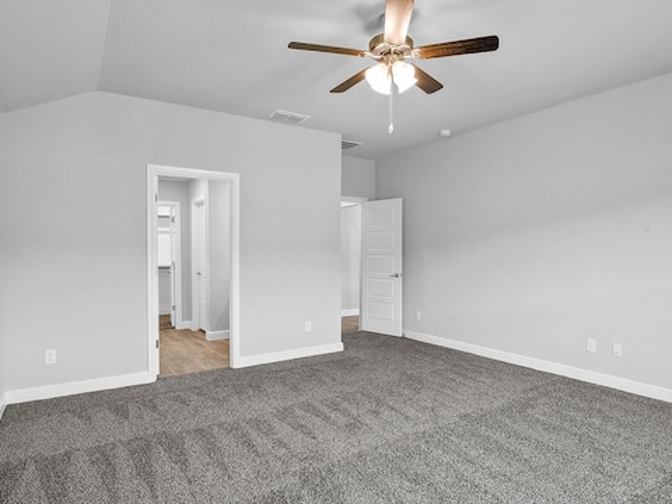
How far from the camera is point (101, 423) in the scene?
3213mm

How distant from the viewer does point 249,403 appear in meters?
3.57

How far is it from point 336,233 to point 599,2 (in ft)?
11.6

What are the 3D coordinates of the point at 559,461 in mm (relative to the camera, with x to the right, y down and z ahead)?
(1353, 1265, 2510)

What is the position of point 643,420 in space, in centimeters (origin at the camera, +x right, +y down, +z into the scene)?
(230, 126, 307)

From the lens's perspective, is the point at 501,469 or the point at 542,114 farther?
the point at 542,114

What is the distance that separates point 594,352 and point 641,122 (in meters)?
2.14

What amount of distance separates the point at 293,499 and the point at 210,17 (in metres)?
2.83

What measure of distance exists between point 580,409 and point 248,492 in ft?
8.63

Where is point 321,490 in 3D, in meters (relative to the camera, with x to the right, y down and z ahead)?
(-0.07, 1.26, 2.26)

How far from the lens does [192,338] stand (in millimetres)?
6377

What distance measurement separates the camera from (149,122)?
13.8 ft

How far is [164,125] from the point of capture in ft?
14.1

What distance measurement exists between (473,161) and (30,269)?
468cm

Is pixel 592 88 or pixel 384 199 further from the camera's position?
pixel 384 199

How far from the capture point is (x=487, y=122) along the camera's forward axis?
15.8 ft

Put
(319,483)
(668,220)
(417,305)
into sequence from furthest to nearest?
(417,305)
(668,220)
(319,483)

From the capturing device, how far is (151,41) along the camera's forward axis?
3.03 meters

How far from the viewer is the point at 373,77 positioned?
8.45 ft

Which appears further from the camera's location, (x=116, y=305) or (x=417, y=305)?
(x=417, y=305)

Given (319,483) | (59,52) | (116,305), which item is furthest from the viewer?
(116,305)

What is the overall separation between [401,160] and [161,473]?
5.01 m

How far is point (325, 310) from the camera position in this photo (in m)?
5.28
